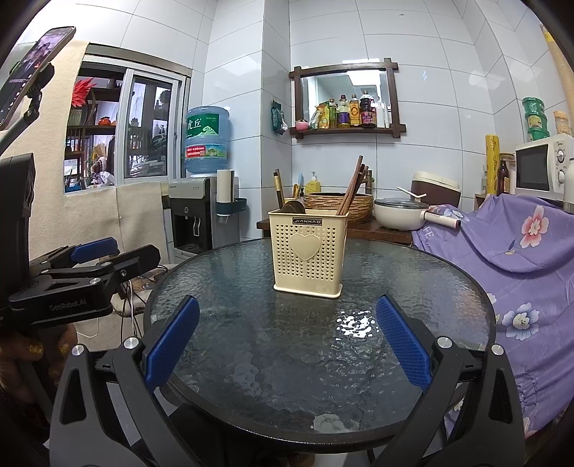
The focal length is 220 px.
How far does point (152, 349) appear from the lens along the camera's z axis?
0.07 metres

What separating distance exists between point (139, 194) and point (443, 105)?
1.93 metres

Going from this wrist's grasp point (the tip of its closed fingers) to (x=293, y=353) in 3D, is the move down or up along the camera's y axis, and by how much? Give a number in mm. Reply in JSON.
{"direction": "down", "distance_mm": 121}

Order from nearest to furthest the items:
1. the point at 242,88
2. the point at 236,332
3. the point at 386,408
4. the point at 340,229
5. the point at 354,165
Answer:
the point at 386,408
the point at 236,332
the point at 340,229
the point at 242,88
the point at 354,165

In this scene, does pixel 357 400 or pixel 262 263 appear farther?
pixel 262 263

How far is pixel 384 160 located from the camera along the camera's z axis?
1262 millimetres

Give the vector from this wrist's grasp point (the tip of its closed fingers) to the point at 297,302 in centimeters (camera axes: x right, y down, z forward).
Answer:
(1.8, 9.3, 26.5)

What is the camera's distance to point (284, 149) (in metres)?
1.42

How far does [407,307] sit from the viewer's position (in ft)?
1.13

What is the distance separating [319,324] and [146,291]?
0.58 meters

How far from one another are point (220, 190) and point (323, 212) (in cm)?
78.3

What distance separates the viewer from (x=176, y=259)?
1.25 meters

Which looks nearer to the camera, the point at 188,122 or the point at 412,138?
the point at 188,122

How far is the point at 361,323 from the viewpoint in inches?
12.41

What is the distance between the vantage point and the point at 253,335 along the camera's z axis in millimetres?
297

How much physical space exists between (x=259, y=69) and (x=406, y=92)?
95.4 centimetres

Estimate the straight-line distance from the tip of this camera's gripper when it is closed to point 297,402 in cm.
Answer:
14.9

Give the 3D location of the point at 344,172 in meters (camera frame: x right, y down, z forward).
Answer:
(0.383, -0.393, 1.393)

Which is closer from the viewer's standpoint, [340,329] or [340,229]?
[340,329]

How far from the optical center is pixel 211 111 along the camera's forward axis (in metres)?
1.03

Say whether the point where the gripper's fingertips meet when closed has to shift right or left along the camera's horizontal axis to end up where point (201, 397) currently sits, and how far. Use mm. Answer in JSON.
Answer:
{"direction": "left", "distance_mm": 91}

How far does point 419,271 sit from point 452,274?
97mm

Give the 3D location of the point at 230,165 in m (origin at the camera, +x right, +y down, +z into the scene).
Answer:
(-0.342, -0.411, 1.284)

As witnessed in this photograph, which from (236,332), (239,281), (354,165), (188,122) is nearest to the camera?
(236,332)

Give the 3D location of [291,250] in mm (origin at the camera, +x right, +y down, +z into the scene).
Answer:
(8, 33, 408)

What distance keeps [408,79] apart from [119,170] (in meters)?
1.84

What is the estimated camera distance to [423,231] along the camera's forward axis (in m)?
0.86
